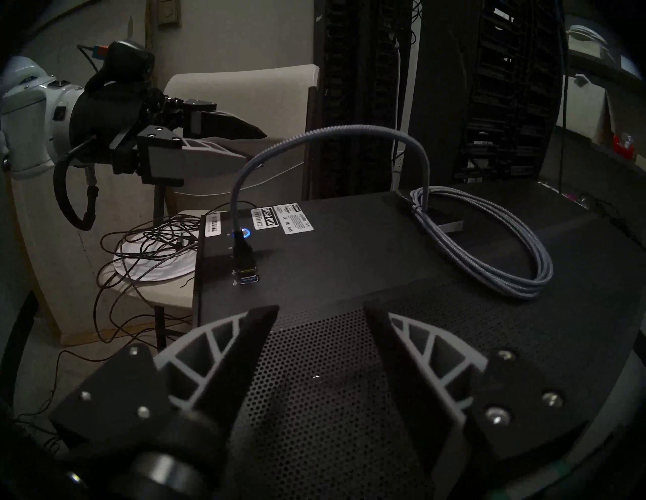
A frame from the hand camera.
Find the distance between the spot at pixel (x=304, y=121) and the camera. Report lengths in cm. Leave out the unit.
65.0
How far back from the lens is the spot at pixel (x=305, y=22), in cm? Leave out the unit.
82.2
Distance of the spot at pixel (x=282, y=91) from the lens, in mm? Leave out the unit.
650
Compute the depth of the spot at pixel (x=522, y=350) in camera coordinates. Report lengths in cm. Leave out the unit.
13.9
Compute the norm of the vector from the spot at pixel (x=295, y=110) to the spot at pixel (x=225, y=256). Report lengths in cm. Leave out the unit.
57.7
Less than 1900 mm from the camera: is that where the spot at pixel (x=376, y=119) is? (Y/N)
Y
